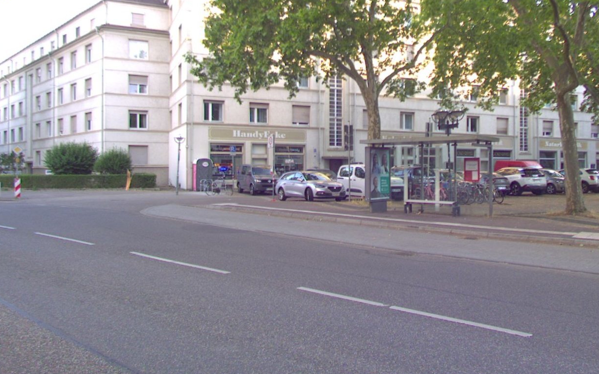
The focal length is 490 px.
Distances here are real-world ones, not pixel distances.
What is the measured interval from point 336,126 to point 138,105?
17390mm

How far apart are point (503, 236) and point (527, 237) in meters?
0.57

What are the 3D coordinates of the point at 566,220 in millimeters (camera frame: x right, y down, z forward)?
(7635, 934, 13621)

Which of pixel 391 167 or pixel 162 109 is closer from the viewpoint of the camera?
pixel 391 167

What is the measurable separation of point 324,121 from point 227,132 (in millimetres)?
8222

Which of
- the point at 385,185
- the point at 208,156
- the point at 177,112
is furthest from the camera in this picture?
the point at 177,112

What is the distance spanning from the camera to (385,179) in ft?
56.8

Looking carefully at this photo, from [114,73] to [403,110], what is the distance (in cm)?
2530

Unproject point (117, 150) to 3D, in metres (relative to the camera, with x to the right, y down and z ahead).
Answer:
(-15.49, -3.05, 42.67)

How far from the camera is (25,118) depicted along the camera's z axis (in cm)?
5945

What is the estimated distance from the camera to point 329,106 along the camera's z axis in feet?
133

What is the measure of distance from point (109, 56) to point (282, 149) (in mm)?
16632

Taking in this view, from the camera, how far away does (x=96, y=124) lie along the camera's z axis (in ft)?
143

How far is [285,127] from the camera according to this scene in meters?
38.8

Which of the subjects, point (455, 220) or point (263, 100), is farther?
point (263, 100)

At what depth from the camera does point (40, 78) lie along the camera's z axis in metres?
54.9

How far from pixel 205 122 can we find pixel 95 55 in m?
14.5

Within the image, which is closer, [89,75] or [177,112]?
[177,112]

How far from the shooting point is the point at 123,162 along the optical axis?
37.2 metres

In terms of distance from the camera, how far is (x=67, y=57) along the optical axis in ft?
160

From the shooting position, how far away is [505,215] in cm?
1578

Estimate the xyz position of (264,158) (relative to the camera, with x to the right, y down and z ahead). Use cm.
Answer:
(-270, -219, 3826)

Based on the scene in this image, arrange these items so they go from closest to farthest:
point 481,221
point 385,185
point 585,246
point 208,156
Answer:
point 585,246 → point 481,221 → point 385,185 → point 208,156
